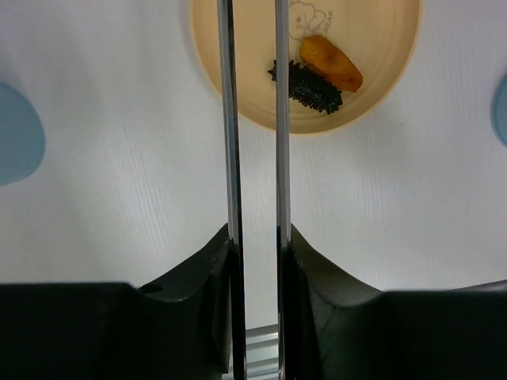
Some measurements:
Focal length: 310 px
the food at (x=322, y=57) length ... 0.07 m
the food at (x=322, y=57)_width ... 0.03 m
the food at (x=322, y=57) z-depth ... 0.27 m
